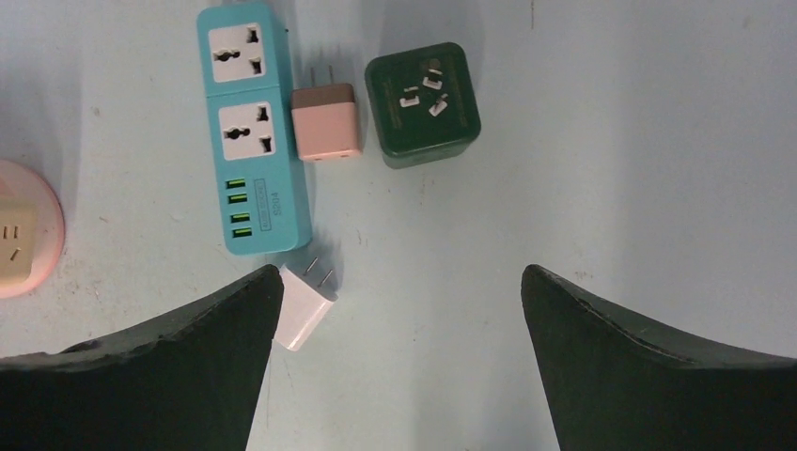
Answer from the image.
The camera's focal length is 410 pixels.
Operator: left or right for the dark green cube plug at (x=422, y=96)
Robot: right
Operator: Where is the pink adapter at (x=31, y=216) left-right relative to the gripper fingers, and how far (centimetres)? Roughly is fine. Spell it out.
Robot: left twenty-four centimetres
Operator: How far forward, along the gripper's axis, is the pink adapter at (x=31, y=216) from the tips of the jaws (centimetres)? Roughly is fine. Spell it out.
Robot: nine centimetres
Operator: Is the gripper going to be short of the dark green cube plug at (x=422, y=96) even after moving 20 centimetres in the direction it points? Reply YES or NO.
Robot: NO
